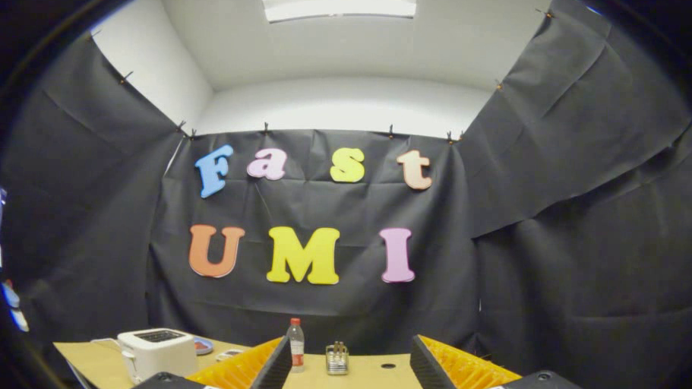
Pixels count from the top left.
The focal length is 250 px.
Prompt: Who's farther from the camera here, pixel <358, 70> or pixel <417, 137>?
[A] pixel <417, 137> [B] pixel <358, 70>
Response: [B]

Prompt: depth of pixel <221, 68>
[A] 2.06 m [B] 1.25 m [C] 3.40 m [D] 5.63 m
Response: [A]

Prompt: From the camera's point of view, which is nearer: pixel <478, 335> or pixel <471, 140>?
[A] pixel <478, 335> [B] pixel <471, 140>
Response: [A]

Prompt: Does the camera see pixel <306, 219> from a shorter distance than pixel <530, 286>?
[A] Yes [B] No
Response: [B]

